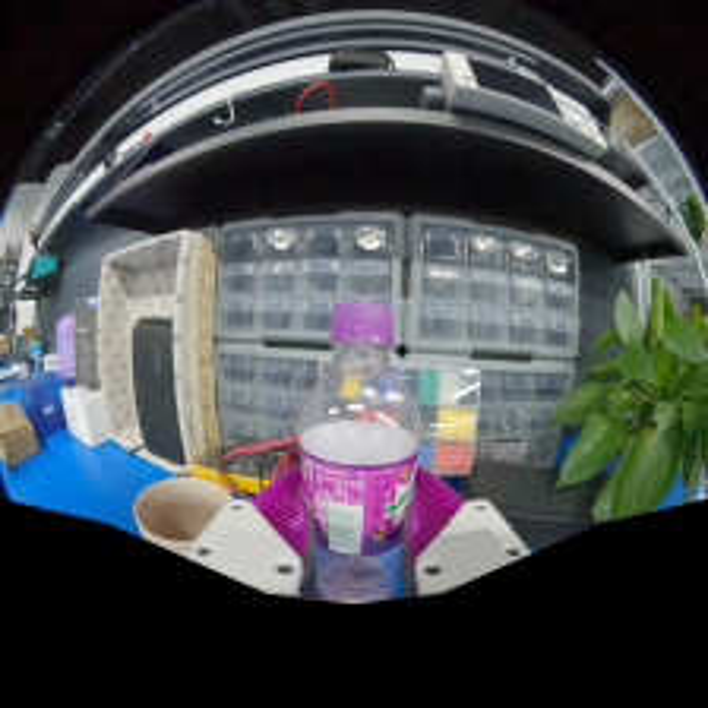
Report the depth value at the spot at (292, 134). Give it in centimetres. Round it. 22
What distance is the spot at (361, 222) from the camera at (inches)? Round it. 13
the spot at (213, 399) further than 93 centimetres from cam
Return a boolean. False
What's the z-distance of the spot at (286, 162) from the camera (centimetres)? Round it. 28
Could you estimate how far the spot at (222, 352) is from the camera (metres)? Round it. 0.38
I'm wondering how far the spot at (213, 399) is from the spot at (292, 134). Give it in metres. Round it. 0.37
